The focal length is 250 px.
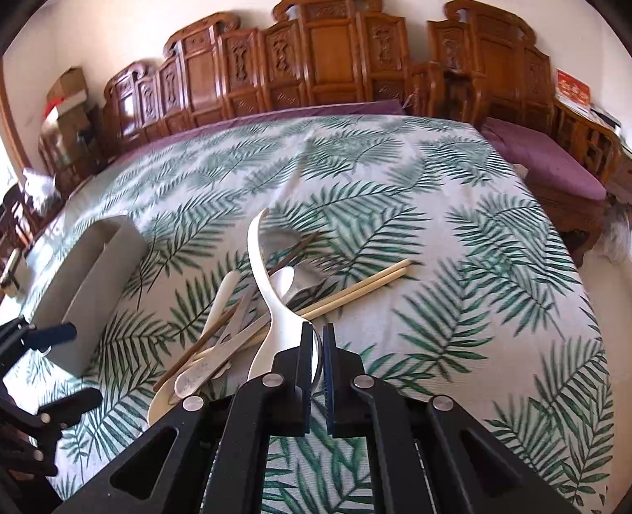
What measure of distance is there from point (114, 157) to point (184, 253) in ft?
6.207

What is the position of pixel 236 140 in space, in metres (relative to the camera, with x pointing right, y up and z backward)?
(-0.177, 0.263, -0.507)

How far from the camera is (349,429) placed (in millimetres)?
62

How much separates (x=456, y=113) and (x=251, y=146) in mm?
630

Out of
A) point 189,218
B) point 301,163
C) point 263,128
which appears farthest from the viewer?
point 263,128

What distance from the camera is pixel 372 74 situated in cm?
91.6

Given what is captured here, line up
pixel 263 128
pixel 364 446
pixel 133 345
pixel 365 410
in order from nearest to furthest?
pixel 365 410, pixel 364 446, pixel 133 345, pixel 263 128

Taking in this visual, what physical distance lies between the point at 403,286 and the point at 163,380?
0.206m

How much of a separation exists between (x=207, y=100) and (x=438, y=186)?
53.60 inches

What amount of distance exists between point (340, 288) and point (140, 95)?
73.30 inches

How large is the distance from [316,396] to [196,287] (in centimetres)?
15.4

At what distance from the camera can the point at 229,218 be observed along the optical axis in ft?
0.968

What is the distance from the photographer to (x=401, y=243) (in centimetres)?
22.9

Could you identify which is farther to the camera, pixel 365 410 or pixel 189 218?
pixel 189 218

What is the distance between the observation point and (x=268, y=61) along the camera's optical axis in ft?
3.148

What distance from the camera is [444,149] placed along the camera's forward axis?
36.3 centimetres

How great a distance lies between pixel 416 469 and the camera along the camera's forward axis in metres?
0.039

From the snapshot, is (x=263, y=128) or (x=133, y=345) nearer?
(x=133, y=345)

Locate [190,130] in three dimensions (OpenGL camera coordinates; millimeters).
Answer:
(-699, 714, -1170)

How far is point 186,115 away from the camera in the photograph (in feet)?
3.867

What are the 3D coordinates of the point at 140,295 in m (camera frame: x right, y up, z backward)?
(-0.194, -0.040, -0.229)

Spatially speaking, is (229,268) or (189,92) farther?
(189,92)

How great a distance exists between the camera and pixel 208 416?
61mm
